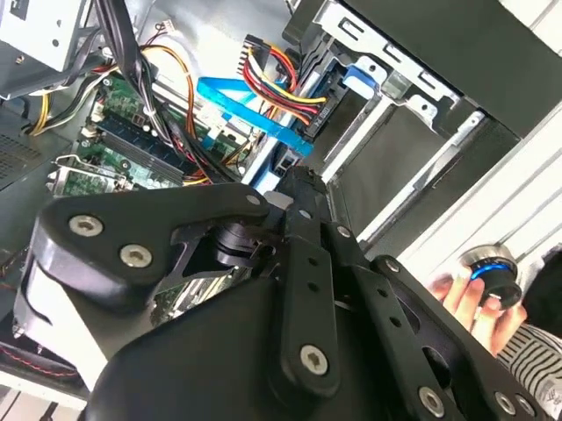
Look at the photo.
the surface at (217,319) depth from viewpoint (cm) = 7
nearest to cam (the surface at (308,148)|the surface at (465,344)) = surface at (465,344)
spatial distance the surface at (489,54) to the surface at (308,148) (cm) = 10
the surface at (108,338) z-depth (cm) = 6
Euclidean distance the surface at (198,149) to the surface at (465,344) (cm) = 24
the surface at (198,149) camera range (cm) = 29
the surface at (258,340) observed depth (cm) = 7
